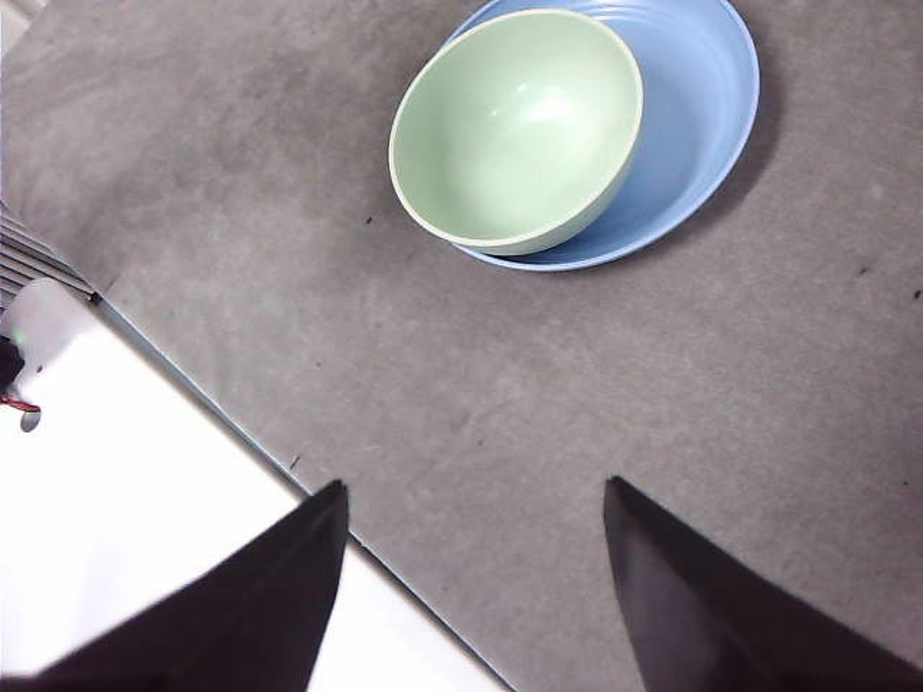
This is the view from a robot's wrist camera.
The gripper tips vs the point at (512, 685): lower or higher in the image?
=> The gripper tips are higher in the image.
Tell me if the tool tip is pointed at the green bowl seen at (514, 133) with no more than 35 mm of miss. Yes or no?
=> No
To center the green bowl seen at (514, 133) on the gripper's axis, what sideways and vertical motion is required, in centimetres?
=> Shift 2.4 cm to the right and 4.9 cm up.
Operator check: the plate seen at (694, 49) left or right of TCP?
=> right
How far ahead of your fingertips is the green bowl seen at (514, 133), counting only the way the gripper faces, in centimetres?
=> About 30.6 cm along the axis.
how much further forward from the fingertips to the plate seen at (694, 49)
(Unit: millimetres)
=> The plate seen at (694, 49) is 300 mm ahead.
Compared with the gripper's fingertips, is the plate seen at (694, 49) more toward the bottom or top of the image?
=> The plate seen at (694, 49) is nearer the top of the image than the gripper's fingertips.
